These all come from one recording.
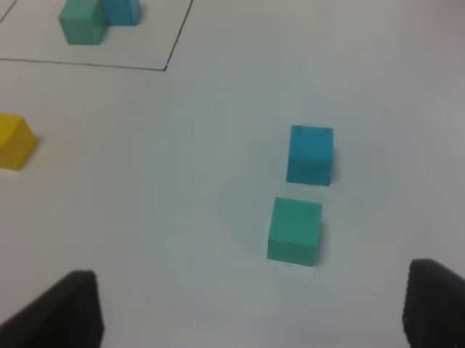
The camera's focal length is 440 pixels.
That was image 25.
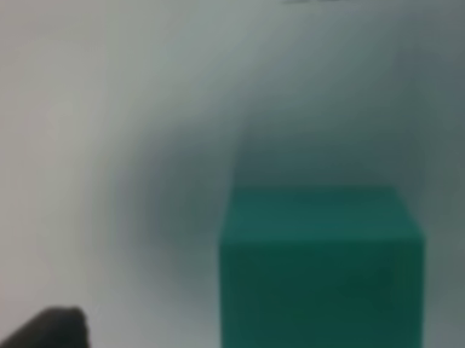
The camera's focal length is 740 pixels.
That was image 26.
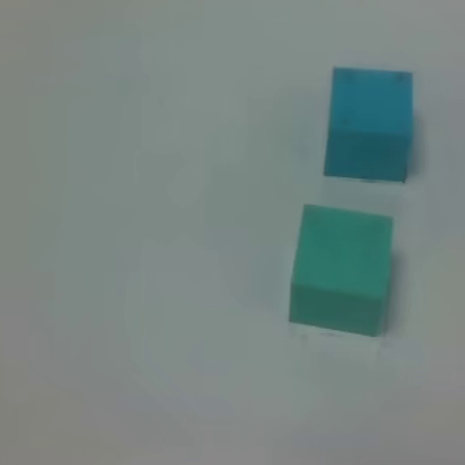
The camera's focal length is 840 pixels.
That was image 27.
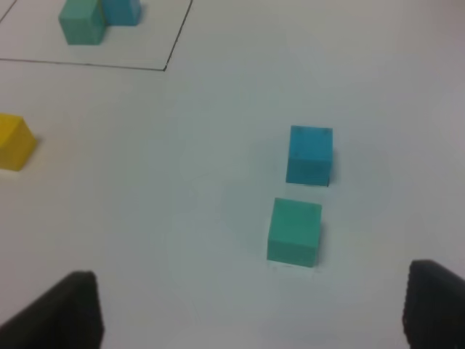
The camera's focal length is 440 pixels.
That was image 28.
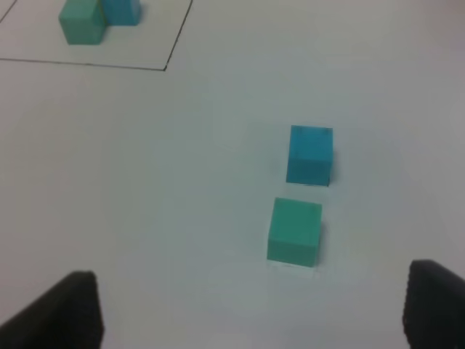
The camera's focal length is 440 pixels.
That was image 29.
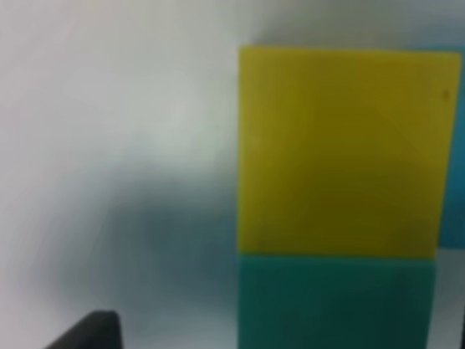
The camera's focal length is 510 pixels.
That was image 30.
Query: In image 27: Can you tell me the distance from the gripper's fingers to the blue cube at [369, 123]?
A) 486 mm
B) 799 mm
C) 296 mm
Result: C) 296 mm
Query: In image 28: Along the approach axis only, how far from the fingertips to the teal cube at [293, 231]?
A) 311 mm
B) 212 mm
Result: B) 212 mm
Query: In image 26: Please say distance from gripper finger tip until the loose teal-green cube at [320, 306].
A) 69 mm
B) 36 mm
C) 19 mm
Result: C) 19 mm
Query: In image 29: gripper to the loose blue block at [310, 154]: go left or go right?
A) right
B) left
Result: A) right
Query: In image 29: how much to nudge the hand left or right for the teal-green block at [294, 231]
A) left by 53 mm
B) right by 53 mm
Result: B) right by 53 mm
